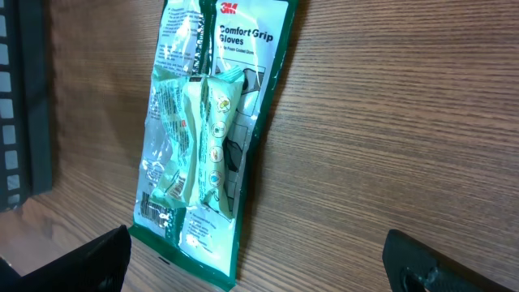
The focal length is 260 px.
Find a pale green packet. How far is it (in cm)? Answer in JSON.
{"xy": [199, 98], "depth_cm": 20.5}
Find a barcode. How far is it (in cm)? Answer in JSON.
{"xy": [152, 210], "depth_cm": 27.0}
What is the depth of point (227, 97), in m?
0.202
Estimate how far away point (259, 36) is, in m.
0.193
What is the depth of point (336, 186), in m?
0.193
